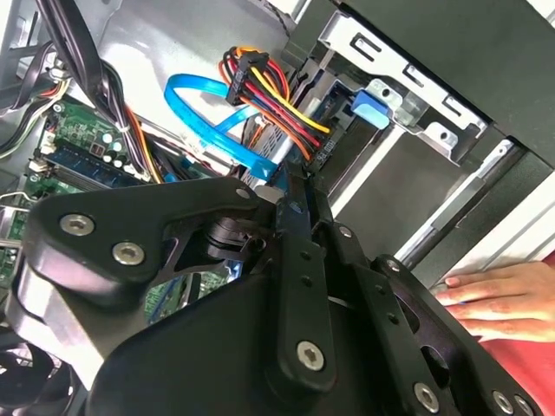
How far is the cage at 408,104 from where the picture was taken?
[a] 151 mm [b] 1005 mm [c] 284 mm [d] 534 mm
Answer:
[a] 151 mm
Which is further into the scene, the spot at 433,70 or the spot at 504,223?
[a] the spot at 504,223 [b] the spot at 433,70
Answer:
[a] the spot at 504,223
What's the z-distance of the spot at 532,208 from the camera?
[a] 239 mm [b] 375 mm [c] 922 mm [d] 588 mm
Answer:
[b] 375 mm
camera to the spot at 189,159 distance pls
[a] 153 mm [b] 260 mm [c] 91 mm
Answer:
[b] 260 mm
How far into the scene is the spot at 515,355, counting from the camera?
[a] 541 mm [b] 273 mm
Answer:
[a] 541 mm
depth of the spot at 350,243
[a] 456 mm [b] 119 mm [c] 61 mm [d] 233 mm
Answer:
[b] 119 mm
